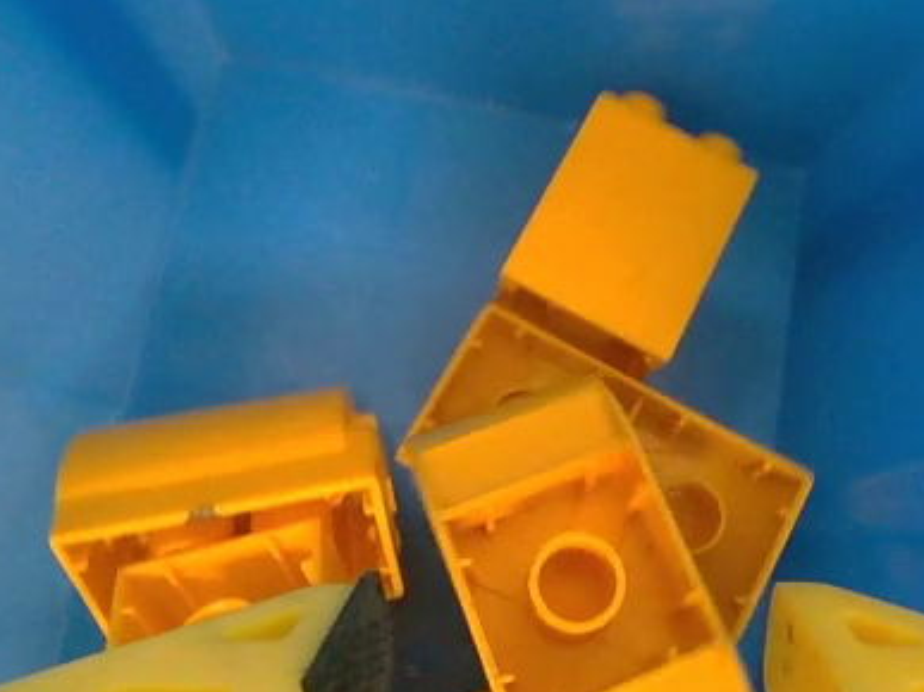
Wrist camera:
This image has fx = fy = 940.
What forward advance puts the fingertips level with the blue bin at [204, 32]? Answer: 10.4 centimetres
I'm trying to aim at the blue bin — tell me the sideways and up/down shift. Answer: Left by 6.7 centimetres and up by 4.0 centimetres
